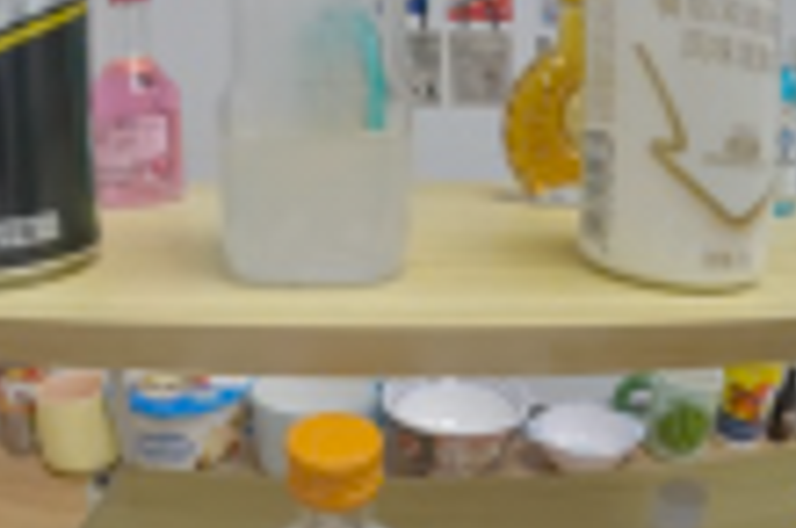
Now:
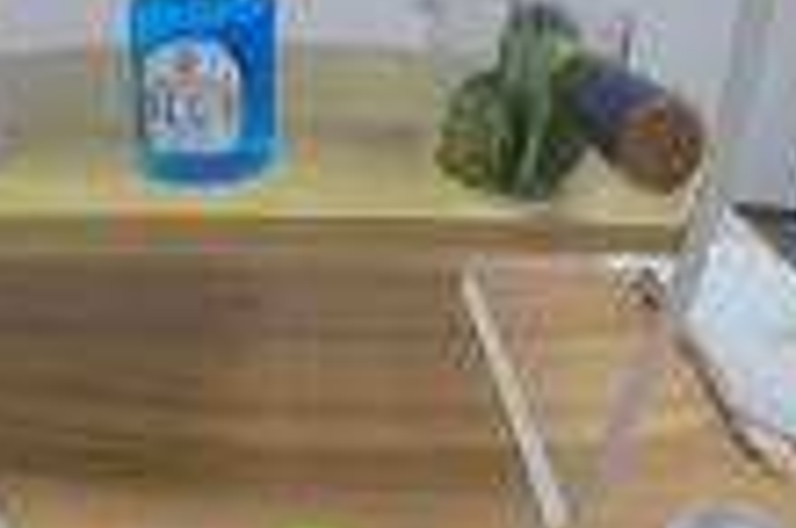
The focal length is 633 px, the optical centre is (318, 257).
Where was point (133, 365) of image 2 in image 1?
out of view
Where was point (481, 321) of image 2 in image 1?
out of view
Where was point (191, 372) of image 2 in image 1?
out of view
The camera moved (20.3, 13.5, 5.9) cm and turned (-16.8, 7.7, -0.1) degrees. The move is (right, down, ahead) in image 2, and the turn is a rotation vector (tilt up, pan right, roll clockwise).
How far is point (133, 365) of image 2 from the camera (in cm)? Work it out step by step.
Same point in image 1: out of view, so can't triangulate
Estimated depth ≈ 33.9 cm
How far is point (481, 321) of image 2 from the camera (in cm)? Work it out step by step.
Same point in image 1: out of view, so can't triangulate
Estimated depth ≈ 37.8 cm
